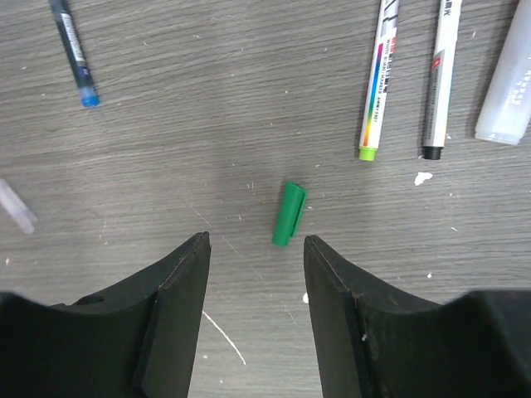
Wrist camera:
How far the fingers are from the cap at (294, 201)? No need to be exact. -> Something like 59 mm.
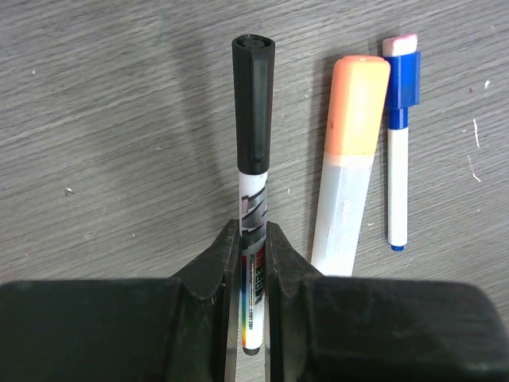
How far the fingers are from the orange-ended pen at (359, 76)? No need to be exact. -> Something like 82 mm.
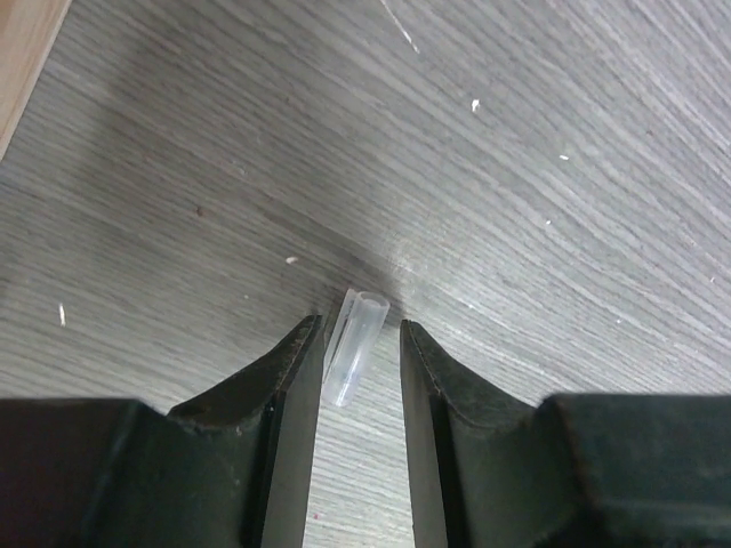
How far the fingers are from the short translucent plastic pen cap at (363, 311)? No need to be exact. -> Something like 6 mm.
